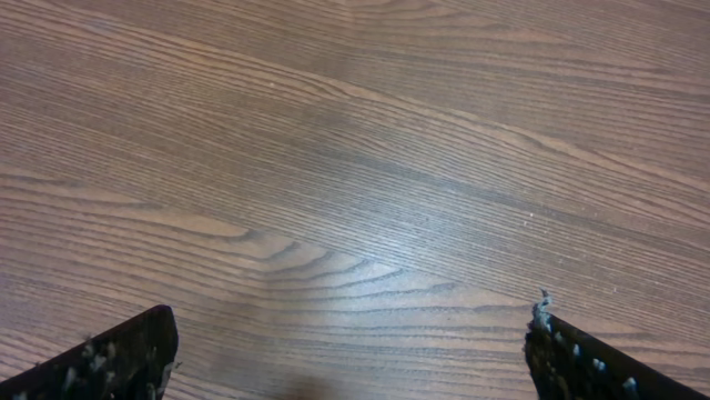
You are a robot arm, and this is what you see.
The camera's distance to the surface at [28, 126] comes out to 31.0 cm.
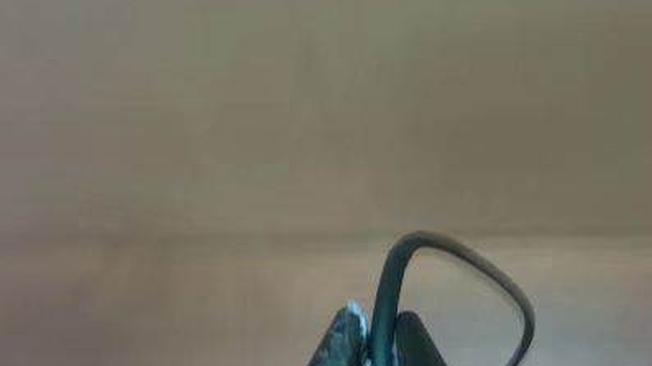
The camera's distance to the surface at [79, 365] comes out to 67.8 cm.
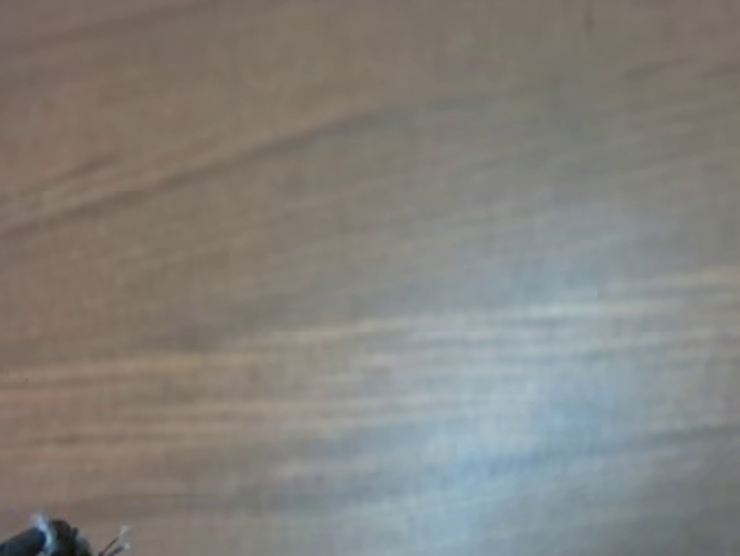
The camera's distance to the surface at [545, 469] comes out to 32.1 cm.
